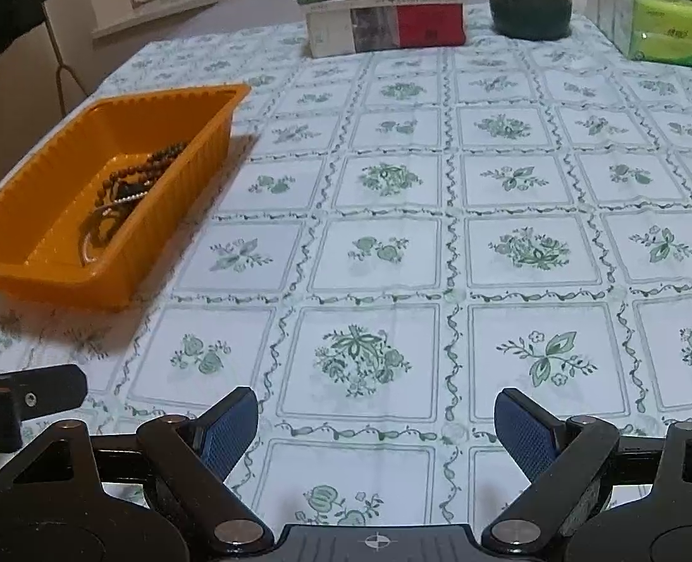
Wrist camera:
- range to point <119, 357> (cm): 27.8
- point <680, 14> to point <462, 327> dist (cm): 54.8
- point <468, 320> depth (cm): 25.3
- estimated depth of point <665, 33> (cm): 44.4
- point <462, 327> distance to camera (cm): 25.1
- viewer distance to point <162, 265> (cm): 33.3
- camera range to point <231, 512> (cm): 6.2
